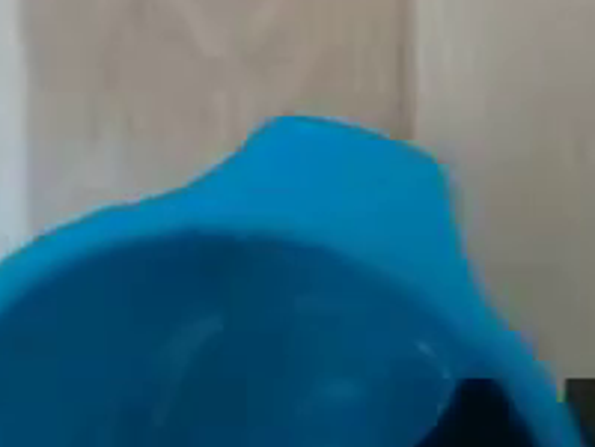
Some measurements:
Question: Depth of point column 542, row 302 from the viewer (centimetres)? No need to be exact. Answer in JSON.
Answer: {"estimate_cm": 11}

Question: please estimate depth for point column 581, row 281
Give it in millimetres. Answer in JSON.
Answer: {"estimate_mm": 113}

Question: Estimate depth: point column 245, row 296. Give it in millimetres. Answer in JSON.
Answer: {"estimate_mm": 116}

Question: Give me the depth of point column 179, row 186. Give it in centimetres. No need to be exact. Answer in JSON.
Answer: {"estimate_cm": 12}

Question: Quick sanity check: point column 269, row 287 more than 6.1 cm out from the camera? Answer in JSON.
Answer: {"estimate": true}

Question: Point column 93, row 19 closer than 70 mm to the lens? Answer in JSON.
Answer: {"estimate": false}

